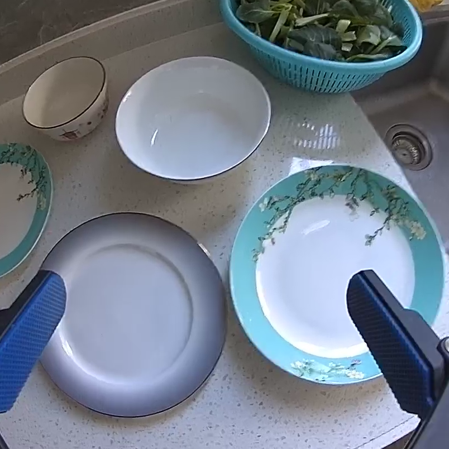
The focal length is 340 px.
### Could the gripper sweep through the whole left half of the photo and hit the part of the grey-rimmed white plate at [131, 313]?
Yes

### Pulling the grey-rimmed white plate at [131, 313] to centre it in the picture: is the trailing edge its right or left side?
Left

